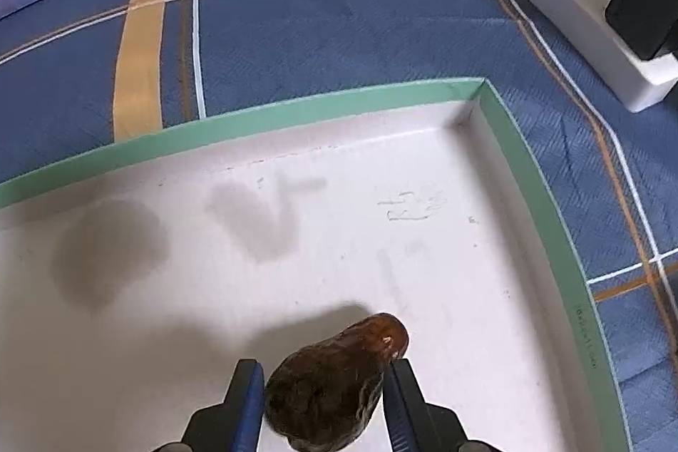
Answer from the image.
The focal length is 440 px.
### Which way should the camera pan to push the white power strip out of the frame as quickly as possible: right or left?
Left.

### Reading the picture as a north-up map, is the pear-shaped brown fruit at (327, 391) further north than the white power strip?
No.

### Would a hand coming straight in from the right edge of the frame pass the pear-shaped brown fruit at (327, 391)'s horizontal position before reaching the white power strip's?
No.

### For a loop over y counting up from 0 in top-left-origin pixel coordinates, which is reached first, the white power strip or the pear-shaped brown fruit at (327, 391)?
The white power strip.

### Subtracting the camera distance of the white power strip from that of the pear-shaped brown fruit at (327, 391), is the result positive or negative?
Negative.

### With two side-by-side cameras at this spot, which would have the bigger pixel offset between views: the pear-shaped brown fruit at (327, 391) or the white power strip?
The pear-shaped brown fruit.

